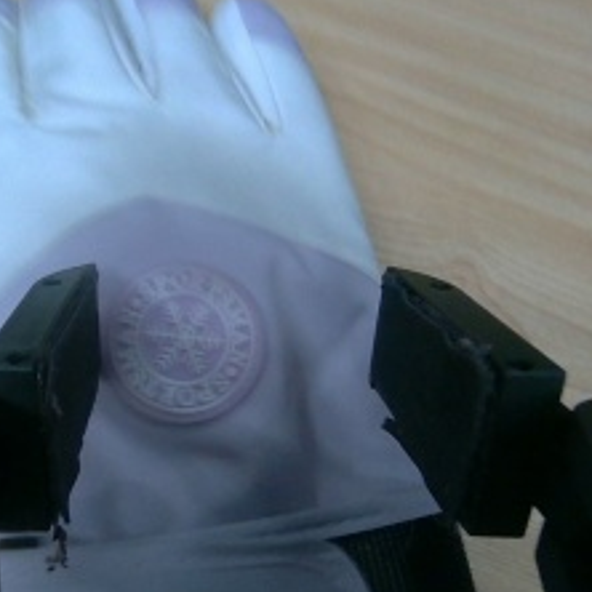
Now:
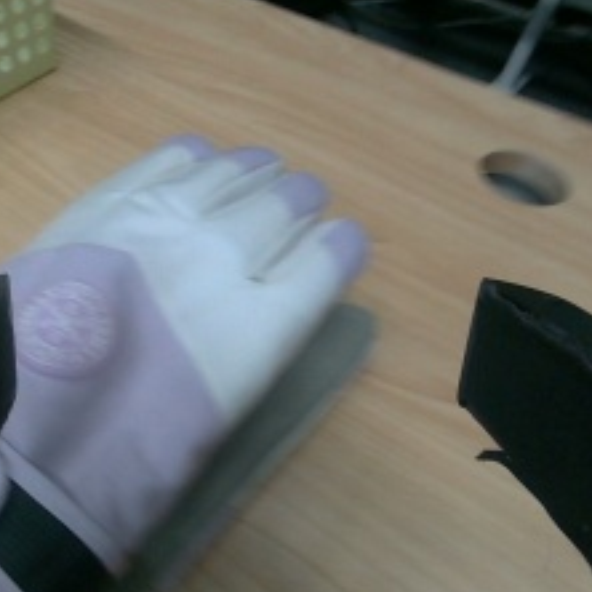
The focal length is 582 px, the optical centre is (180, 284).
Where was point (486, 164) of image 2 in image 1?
out of view
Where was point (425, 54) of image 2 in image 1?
out of view
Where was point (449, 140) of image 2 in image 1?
out of view
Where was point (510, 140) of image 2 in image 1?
out of view
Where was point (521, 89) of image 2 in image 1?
out of view
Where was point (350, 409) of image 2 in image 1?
out of view
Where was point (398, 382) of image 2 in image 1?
out of view
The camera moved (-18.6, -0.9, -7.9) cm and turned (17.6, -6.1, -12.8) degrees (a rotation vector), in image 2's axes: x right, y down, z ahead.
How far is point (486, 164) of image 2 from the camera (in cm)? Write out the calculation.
In image 1: out of view, so can't triangulate
Estimated depth ≈ 34.1 cm
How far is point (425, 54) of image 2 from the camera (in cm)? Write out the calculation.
In image 1: out of view, so can't triangulate
Estimated depth ≈ 157.9 cm
